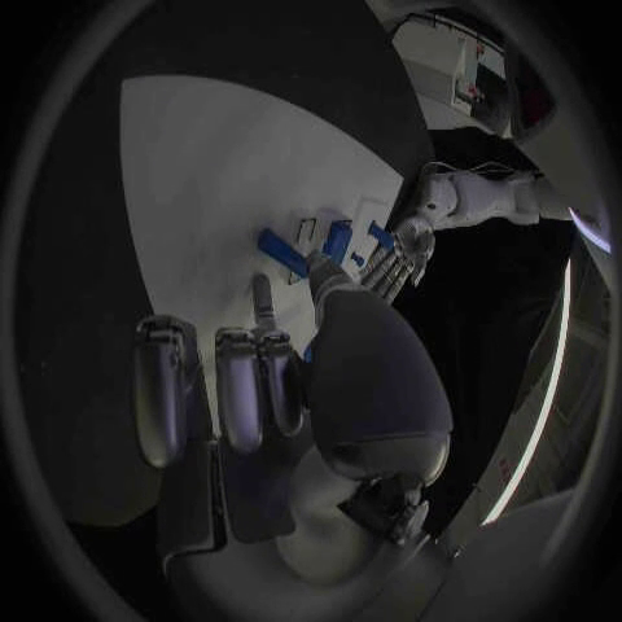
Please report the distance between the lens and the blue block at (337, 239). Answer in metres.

Approximately 0.178 meters.

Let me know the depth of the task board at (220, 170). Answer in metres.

Approximately 0.091 meters.

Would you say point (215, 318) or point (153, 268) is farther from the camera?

Point (215, 318).

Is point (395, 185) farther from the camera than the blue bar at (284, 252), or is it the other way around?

Point (395, 185).

